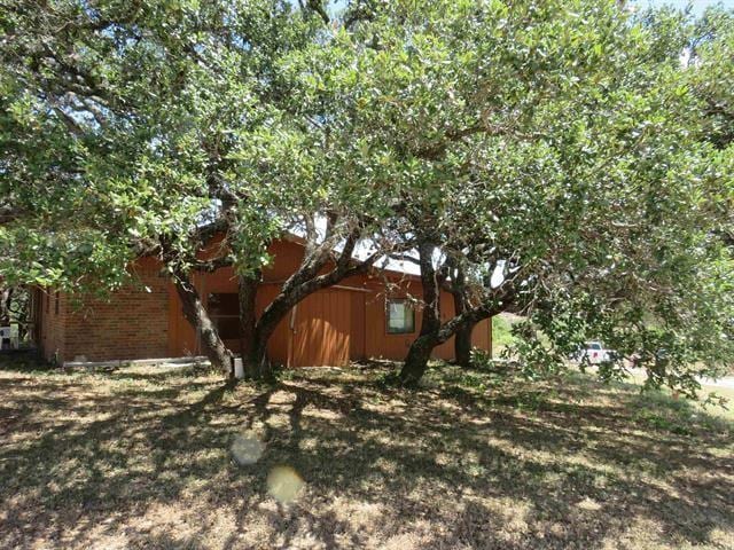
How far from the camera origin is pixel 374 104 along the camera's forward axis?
15.6 feet

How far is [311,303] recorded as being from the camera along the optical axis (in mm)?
13297

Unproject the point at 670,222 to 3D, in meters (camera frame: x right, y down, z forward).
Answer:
(2.58, -0.44, 4.49)

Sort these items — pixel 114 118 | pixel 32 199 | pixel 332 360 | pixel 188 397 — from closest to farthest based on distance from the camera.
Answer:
pixel 32 199
pixel 114 118
pixel 188 397
pixel 332 360

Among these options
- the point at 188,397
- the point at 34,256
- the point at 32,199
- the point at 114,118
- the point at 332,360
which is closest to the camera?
the point at 34,256

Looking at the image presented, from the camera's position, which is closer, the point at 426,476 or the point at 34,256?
the point at 34,256

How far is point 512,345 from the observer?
17.5ft

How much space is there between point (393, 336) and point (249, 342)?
24.2 feet

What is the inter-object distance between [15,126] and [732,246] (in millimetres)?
7860

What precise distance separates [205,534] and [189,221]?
8.71 ft

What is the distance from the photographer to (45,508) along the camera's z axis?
455 centimetres

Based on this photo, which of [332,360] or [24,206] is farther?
[332,360]

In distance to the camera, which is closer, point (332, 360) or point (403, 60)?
point (403, 60)

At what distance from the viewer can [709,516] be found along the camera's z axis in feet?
16.8

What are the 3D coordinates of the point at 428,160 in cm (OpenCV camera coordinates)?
(57, -106, 489)

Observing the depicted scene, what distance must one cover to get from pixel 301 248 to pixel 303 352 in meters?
2.92

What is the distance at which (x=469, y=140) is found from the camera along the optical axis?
16.6 ft

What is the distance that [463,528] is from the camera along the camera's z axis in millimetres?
4559

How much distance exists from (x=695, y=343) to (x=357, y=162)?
3460 millimetres

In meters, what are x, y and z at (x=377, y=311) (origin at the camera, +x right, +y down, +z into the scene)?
(0.35, 1.15, 16.84)

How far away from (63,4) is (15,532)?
21.3 feet

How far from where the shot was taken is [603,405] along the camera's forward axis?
37.0ft

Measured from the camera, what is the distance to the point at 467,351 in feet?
52.9
